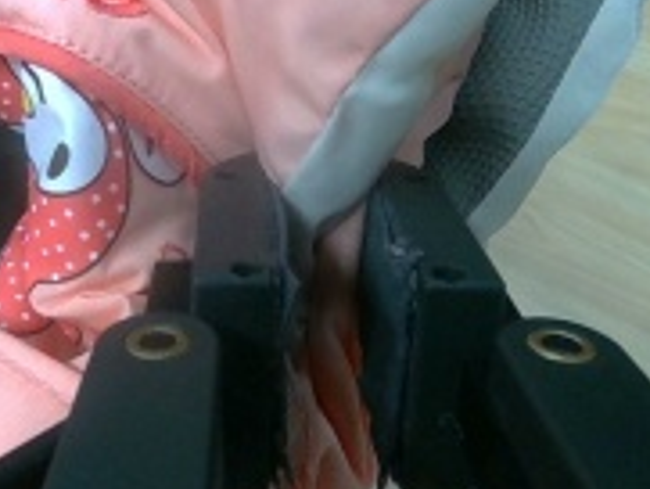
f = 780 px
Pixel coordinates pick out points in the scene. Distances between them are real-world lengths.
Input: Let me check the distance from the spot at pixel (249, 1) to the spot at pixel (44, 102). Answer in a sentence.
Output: The distance separating the spot at pixel (249, 1) and the spot at pixel (44, 102) is roughly 2.8 cm.
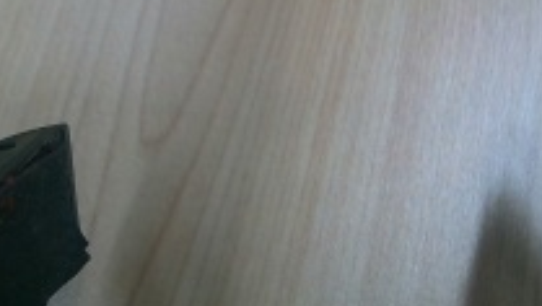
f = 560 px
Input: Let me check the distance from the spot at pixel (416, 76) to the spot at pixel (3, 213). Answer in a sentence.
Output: The distance separating the spot at pixel (416, 76) and the spot at pixel (3, 213) is roughly 8.2 cm.
